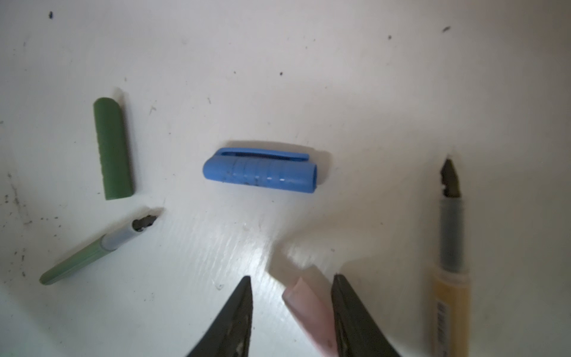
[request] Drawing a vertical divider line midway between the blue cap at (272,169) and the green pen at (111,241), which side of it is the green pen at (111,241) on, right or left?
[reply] left
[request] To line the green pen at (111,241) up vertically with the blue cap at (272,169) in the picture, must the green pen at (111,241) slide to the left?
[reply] no
